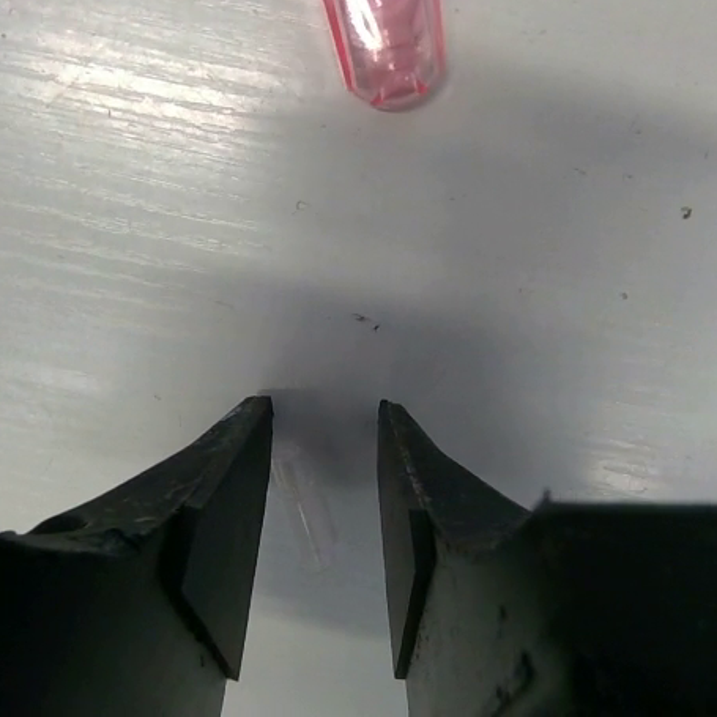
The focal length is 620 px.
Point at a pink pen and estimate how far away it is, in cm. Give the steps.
Pixel: (382, 3)
Endpoints: (334, 37), (442, 27)
Size in pixels = sqrt((442 - 334)^2 + (37 - 27)^2) = 108 px
Physical size: about 2.0 cm
Distance from the camera = focal length * physical size / size in pixels = 620 * 2.0 / 108 = 11.5 cm
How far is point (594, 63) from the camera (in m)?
0.113
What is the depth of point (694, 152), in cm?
11.9
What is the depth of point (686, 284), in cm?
12.7
